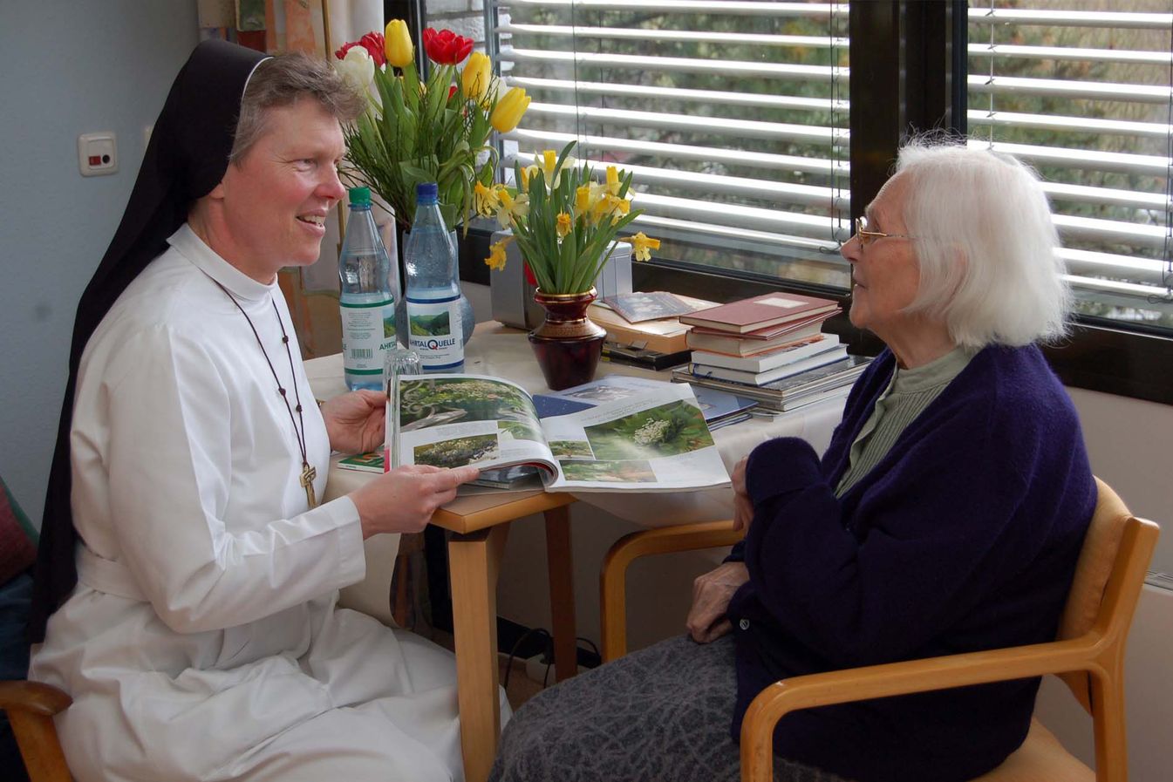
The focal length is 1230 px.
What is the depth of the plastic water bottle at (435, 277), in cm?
203.5
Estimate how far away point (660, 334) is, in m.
2.188
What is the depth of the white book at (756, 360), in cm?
198.0
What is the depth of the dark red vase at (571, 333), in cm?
201.2
